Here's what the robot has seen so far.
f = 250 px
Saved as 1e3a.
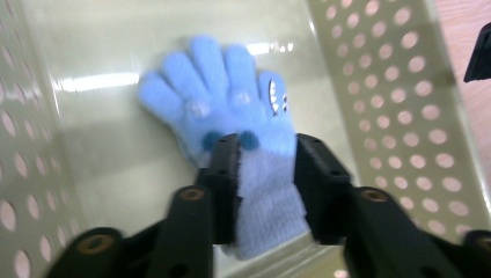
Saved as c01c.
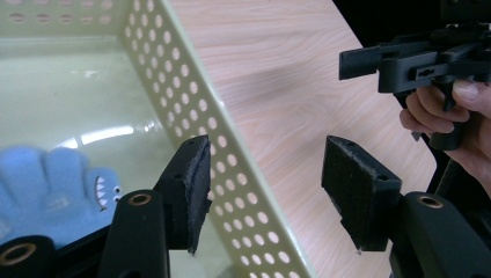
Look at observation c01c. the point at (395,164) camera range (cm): 45.1
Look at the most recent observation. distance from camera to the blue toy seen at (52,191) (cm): 15.7
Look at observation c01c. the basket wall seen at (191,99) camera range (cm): 19.1
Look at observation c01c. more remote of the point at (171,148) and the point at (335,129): point at (335,129)
